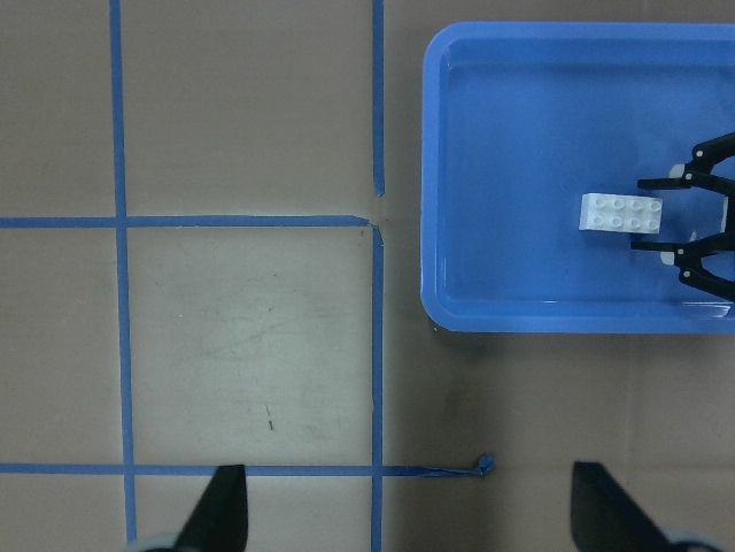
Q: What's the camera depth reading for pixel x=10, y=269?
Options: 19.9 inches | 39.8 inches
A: 19.9 inches
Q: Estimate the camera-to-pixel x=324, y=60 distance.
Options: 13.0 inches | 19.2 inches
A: 19.2 inches
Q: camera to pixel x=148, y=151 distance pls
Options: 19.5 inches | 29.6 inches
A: 19.5 inches
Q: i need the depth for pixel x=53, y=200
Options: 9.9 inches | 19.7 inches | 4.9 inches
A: 19.7 inches
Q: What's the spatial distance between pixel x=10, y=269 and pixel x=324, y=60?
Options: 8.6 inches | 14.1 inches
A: 14.1 inches
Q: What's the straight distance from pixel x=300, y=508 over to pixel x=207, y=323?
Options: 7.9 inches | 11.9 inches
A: 7.9 inches
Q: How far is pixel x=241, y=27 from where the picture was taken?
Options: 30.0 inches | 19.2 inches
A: 19.2 inches
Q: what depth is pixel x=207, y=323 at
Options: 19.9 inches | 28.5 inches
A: 19.9 inches
